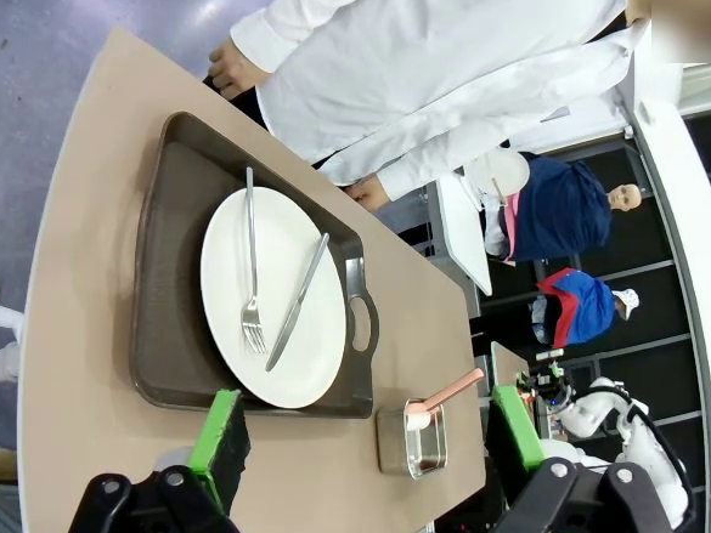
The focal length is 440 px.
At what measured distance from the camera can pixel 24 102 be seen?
974 mm

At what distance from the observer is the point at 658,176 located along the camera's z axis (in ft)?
12.653

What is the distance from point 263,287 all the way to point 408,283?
485 mm

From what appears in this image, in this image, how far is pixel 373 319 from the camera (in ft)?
2.170

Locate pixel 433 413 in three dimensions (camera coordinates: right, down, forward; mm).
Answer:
(139, 263, 753)

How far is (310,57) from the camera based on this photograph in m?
0.630

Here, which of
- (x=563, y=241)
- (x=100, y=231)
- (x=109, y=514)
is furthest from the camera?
(x=563, y=241)

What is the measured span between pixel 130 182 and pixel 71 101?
3.684ft

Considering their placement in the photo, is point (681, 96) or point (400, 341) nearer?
point (400, 341)

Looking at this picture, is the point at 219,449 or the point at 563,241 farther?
the point at 563,241

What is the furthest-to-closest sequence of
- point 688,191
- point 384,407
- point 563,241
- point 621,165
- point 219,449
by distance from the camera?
point 621,165
point 688,191
point 563,241
point 384,407
point 219,449

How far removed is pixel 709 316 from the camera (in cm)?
329.1

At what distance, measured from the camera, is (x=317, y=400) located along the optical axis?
53.9 centimetres

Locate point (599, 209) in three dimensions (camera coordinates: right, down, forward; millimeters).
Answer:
(1286, -308, 2076)

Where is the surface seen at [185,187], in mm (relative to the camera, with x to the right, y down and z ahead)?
(-173, -81, 424)

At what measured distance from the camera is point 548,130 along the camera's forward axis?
15.138ft

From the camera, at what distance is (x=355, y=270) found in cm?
67.8

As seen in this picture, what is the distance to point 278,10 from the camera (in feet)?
1.739

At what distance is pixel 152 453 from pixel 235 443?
256 mm

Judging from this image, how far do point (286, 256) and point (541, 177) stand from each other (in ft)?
6.650

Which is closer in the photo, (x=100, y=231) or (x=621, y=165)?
(x=100, y=231)

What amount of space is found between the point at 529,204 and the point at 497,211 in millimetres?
184

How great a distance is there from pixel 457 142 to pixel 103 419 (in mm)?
669
